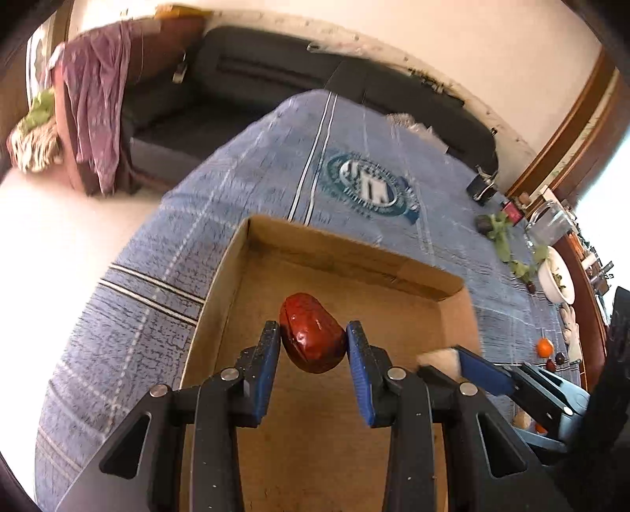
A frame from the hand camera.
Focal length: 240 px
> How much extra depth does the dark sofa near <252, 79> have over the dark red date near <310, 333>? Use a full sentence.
The dark sofa near <252, 79> is more remote from the camera than the dark red date near <310, 333> by 82.6 centimeters.
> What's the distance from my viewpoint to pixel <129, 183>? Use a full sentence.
The camera sees pixel <129, 183> at a depth of 91.9 centimeters.
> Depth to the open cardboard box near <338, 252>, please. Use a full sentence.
In this image, the depth of the open cardboard box near <338, 252> is roughly 18.2 centimeters.
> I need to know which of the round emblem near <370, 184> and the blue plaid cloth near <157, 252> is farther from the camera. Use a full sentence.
Ranking the round emblem near <370, 184> and the blue plaid cloth near <157, 252> by depth, the farther comes out as the round emblem.
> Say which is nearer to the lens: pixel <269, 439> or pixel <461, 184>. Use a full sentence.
Looking at pixel <269, 439> and pixel <461, 184>, the camera sits closer to pixel <269, 439>.
